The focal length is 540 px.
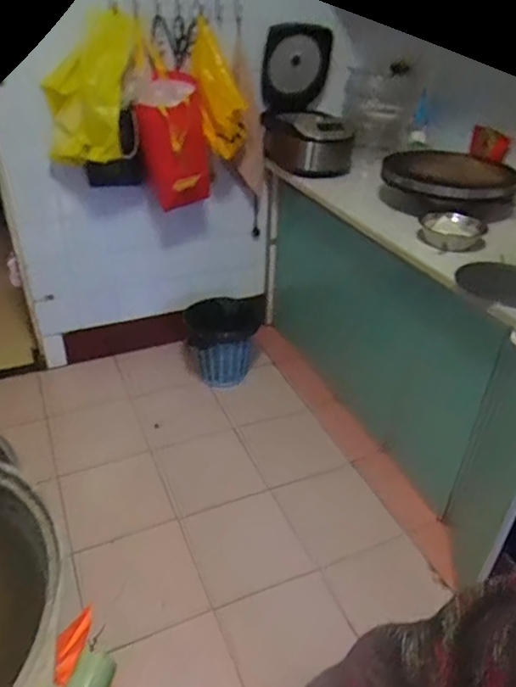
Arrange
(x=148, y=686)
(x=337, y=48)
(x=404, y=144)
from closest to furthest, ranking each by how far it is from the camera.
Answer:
(x=148, y=686), (x=337, y=48), (x=404, y=144)

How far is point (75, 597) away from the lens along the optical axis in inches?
51.21

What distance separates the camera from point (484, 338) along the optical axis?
1.162 metres

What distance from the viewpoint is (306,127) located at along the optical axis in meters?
1.528

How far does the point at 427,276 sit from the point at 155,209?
904 mm

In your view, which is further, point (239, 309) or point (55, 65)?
point (239, 309)

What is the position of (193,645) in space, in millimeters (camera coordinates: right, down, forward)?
(-149, 695, 1231)

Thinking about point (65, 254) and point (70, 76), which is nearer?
point (70, 76)

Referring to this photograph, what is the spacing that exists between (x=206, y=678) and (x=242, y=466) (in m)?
0.593

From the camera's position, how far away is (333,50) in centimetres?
163.9

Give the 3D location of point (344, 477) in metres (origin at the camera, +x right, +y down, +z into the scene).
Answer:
(0.274, 0.425, 1.704)

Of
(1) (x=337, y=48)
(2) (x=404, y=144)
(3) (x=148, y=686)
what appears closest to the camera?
(3) (x=148, y=686)

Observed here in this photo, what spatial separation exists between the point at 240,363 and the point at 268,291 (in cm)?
35.7

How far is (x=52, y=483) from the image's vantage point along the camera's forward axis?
5.232 feet

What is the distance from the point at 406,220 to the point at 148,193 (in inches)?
32.50

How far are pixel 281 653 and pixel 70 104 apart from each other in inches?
58.95

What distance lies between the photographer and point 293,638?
4.174ft

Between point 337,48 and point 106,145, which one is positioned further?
point 337,48

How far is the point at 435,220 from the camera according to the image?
1.236 meters

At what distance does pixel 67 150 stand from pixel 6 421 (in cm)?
87.5

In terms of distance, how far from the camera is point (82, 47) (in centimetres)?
136.9

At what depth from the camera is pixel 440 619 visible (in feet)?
0.875

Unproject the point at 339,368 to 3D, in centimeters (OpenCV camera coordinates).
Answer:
(28.6, 8.7, 187.4)
